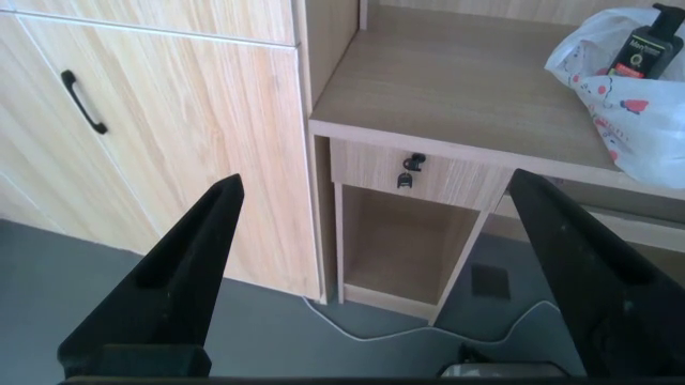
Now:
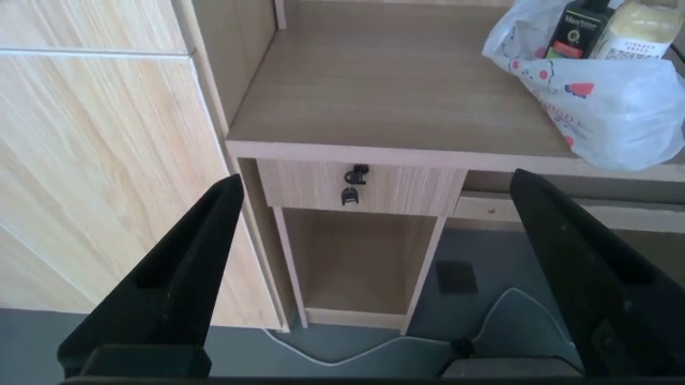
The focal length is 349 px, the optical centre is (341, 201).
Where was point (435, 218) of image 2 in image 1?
[477, 212]
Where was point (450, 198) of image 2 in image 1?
[494, 194]
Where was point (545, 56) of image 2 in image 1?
[606, 74]
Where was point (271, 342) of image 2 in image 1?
[308, 311]
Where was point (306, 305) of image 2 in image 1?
[345, 281]
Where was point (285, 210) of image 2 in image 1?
[344, 187]
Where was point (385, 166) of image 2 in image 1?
[440, 157]
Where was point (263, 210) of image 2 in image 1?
[326, 184]
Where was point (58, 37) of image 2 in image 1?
[200, 25]
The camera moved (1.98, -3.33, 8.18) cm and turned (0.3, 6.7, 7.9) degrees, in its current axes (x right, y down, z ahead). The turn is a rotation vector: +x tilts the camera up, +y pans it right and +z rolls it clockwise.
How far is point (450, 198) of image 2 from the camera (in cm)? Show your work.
Match in image 1: (494, 194)
Lens distortion: small
With the camera's turn undone = (494, 194) rotated by (-0.3, -6.7, -7.9) degrees = (445, 179)
Shift in y = 179 - 198 = -19 px
Pixels from centre = 179 - 201 = -22 px
Depth = (focal length * move down - pixels from centre * move ahead) / shift = (349 * (-3.33) - (-22) * 8.18) / (-19) = (-1162.17 - (-179.96)) / (-19) = -982.21 / (-19) = 51.7 cm
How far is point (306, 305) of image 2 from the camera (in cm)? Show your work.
Match in image 1: (345, 281)
Lens distortion: small
With the camera's turn undone = (345, 281) rotated by (-0.3, -6.7, -7.9) degrees = (315, 285)
Shift in y = 285 - 305 = -20 px
Pixels from centre = 285 - 201 = 84 px
Depth = (focal length * move down - pixels from centre * move ahead) / shift = (349 * (-3.33) - 84 * 8.18) / (-20) = (-1162.17 - 687.12) / (-20) = -1849.29 / (-20) = 92.5 cm
